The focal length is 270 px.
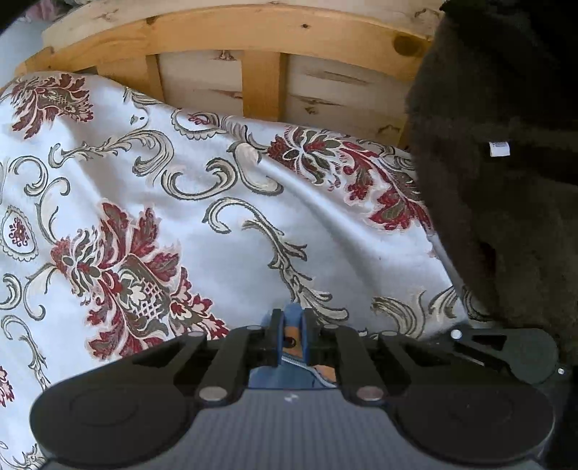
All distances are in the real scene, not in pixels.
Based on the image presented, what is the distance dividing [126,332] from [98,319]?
0.036 metres

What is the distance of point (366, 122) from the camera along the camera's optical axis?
0.973ft

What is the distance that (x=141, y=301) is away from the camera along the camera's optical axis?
199 mm

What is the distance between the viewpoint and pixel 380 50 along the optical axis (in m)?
0.197

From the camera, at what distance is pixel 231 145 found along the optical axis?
19.8 cm

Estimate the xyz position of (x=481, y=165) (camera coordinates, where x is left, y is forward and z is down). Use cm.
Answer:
(-13.3, 14.7, -6.0)

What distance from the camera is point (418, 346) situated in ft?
0.264

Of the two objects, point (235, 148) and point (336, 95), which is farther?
point (336, 95)

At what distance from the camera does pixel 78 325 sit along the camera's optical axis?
0.187m

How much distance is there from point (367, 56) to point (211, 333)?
0.291 m

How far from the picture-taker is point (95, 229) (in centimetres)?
20.0

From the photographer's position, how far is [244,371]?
0.071 m

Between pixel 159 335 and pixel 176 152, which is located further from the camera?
pixel 176 152

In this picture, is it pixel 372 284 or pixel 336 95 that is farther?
pixel 336 95

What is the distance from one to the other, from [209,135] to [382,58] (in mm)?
183

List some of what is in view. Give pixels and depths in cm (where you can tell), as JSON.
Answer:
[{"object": "small white tag", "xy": [499, 148]}, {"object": "white bedspread", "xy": [217, 224], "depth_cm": 18.9}, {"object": "pants", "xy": [289, 378]}, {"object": "dark furry fabric mass", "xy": [506, 181]}]

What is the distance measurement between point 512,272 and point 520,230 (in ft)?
0.091

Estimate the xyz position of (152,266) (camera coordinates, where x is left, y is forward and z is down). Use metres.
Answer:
(0.109, 0.190, 0.012)
